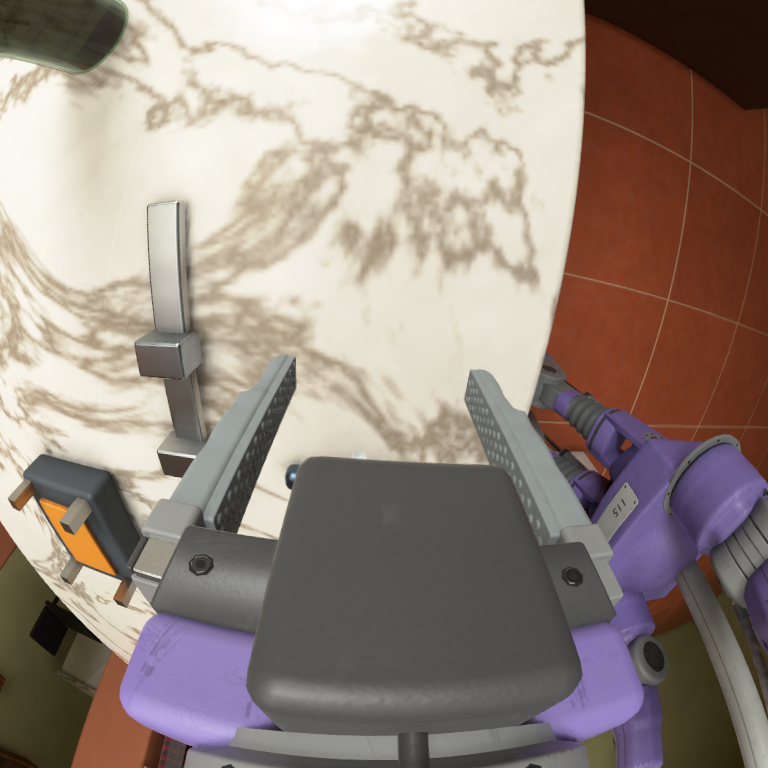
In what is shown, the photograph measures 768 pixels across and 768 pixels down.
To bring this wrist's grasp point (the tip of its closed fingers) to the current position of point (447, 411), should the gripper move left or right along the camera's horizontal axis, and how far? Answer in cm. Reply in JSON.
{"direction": "right", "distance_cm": 5.2}

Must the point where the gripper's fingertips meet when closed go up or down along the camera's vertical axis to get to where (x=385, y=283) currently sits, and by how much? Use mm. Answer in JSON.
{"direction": "up", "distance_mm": 67}

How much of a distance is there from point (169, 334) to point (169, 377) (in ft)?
0.109

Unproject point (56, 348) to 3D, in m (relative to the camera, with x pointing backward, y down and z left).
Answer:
(-0.257, -0.036, 0.329)

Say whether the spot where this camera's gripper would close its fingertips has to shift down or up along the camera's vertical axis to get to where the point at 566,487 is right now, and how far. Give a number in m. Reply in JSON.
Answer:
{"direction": "down", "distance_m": 0.033}

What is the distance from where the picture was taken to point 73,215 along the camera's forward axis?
204 millimetres

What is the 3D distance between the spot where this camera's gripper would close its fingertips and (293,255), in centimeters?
12.4

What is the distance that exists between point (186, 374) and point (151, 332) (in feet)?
0.163

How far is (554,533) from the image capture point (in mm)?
78

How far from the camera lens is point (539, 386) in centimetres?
82.4

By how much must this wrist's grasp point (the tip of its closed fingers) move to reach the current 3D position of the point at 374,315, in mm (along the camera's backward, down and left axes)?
(-86, -46, 6)

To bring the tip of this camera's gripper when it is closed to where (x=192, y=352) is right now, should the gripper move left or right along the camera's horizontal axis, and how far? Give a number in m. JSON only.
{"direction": "left", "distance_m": 0.144}

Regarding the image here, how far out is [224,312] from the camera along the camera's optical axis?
25.0 centimetres

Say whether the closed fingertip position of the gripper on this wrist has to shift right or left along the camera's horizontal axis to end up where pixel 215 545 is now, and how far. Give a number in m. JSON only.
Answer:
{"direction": "left", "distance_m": 0.030}

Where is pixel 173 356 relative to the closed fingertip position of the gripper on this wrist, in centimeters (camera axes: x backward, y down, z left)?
(-6.0, -1.7, 15.0)

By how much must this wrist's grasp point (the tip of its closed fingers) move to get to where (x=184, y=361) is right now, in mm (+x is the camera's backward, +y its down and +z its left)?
(-67, -14, 144)

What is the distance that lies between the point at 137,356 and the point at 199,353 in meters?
0.051

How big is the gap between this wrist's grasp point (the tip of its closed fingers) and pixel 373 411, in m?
0.124

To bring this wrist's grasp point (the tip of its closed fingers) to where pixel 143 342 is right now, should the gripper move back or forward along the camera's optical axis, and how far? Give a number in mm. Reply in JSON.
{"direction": "forward", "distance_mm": 56}

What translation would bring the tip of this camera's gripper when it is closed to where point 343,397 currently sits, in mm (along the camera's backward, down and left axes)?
(-115, 13, 31)
